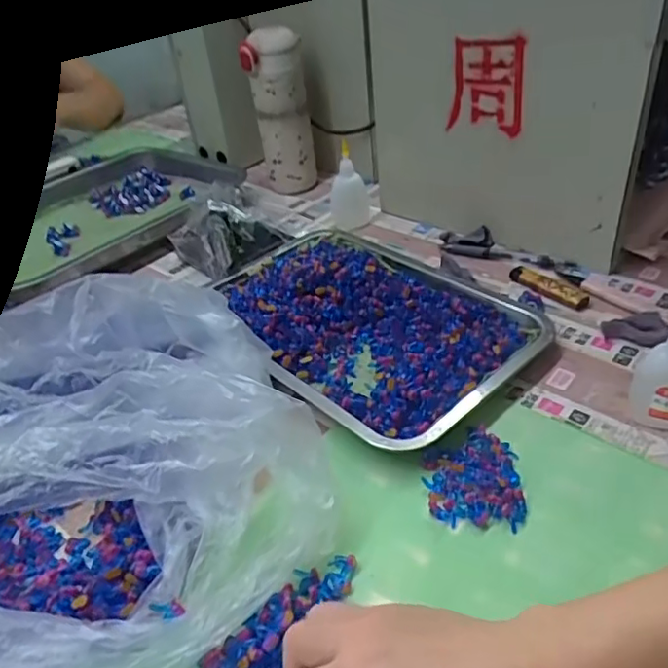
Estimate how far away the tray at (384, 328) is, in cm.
55.0
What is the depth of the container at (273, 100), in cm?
78.7
